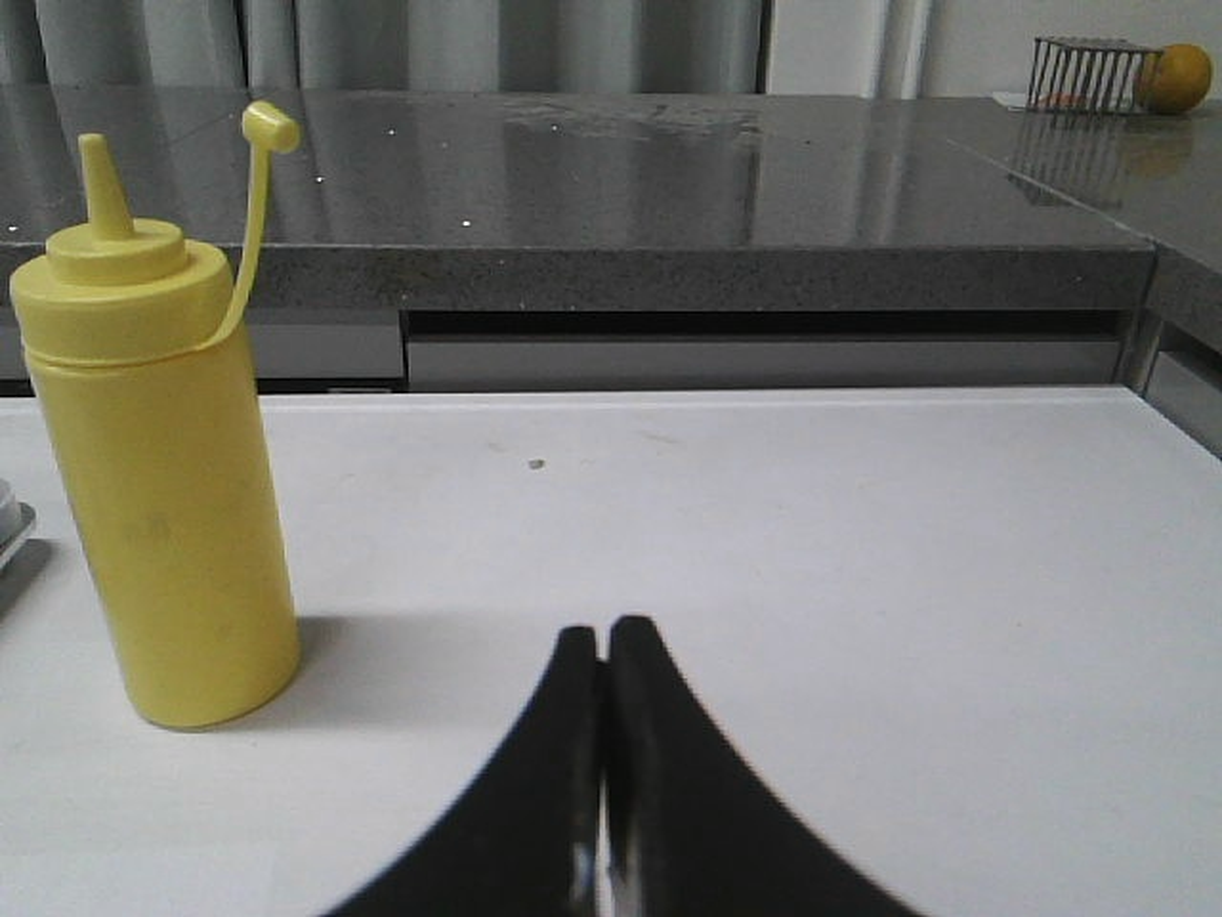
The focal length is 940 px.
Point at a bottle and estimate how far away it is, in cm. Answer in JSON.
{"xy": [128, 306], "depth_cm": 27.0}
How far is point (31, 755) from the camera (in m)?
0.329
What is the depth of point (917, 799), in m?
0.318
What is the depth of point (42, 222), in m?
0.572
